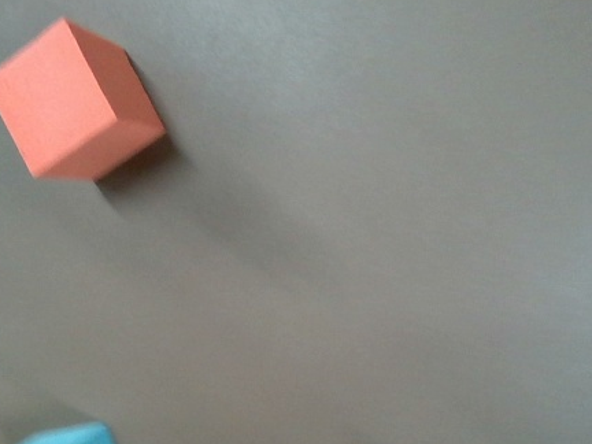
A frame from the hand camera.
The orange block: how wide?
8.0 centimetres
